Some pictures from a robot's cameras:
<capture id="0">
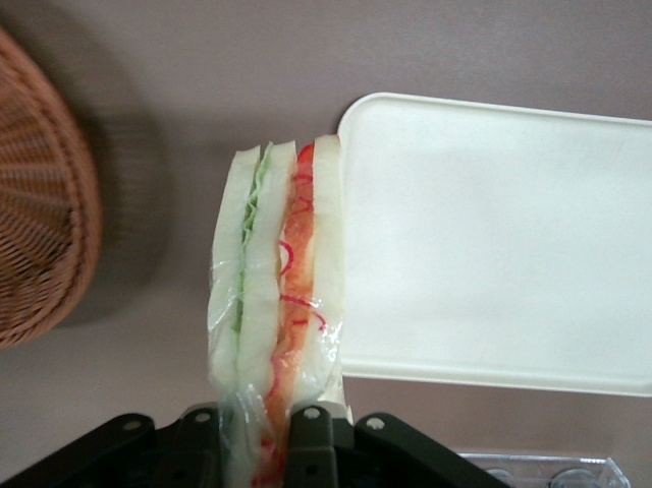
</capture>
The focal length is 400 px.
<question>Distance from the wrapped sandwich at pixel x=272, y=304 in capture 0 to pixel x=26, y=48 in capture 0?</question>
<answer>0.319 m.</answer>
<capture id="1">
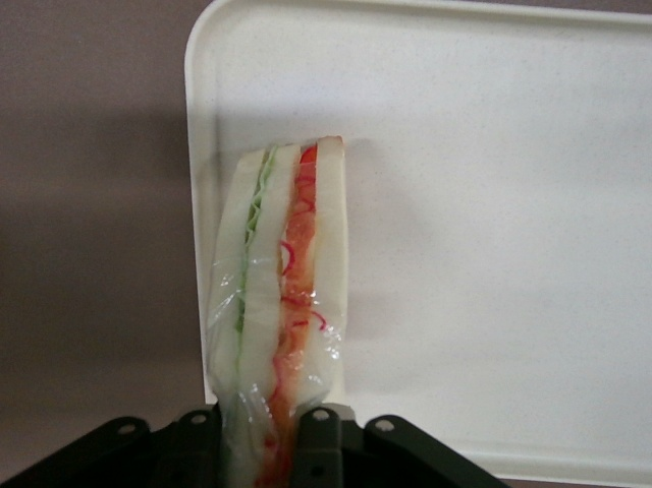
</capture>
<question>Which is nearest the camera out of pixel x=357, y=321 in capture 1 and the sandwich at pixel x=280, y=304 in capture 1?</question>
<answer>The sandwich at pixel x=280, y=304 in capture 1.</answer>
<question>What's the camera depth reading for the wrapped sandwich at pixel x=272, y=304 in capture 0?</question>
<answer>0.122 m.</answer>
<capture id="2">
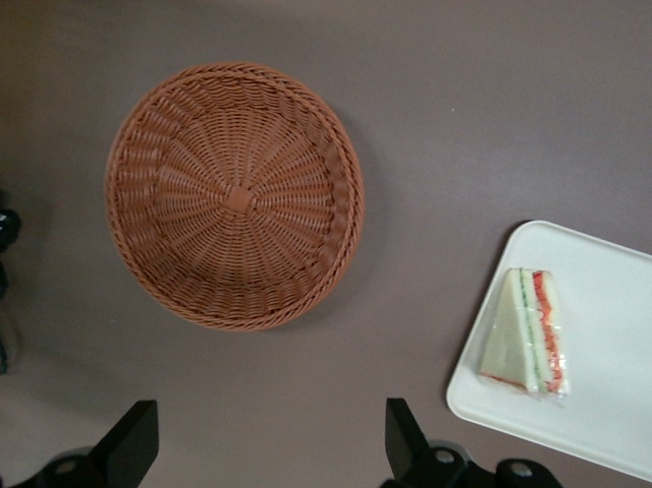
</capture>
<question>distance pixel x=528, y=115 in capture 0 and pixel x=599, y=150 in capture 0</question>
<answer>0.070 m.</answer>
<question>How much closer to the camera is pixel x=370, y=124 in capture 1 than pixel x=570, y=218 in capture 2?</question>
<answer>0.271 m.</answer>
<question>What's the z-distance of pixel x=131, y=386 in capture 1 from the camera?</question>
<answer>0.260 m.</answer>
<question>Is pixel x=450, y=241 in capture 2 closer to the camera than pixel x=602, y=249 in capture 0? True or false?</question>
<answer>False.</answer>
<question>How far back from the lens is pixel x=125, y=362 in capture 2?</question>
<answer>0.533 m.</answer>
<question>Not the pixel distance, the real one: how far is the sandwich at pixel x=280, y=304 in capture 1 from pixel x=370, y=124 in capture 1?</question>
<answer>0.111 m.</answer>
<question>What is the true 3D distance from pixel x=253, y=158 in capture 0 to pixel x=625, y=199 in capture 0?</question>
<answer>0.341 m.</answer>
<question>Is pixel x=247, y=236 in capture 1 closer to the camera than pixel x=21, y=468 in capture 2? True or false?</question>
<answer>True.</answer>
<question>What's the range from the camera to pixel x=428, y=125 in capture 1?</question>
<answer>0.192 m.</answer>
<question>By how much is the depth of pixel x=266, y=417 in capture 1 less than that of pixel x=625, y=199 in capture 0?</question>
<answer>0.232 m.</answer>
